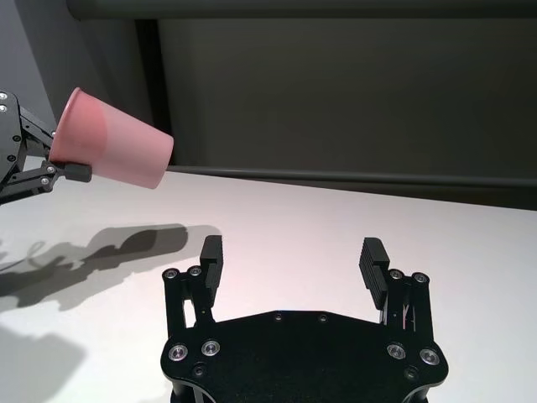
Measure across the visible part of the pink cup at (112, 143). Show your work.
Real size ≈ 5.5 cm
Endpoints: (102, 175), (123, 112)
Size in the image = √((123 - 102)² + (175 - 112)²) = 66 px
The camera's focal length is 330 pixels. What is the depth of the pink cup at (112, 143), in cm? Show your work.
Distance from the camera = focal length × real size / size in the image = 330 × 5.5 / 66 = 27.5 cm
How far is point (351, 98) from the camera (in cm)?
85.3
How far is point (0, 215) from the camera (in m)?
0.41
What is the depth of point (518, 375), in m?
0.23
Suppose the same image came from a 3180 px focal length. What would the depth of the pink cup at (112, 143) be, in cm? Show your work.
Distance from the camera = focal length × real size / size in the image = 3180 × 5.5 / 66 = 265.0 cm
